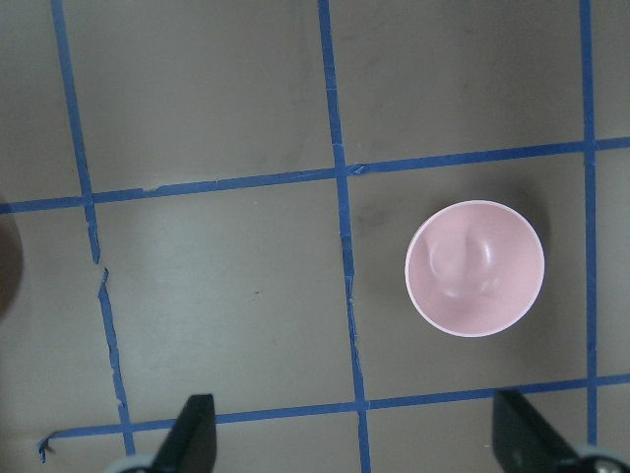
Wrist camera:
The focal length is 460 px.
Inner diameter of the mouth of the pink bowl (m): 0.112
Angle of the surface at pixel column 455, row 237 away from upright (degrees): 83
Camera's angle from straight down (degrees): 8
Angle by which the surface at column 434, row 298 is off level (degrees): 63
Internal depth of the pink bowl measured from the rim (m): 0.053
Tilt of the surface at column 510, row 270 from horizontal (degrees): 63
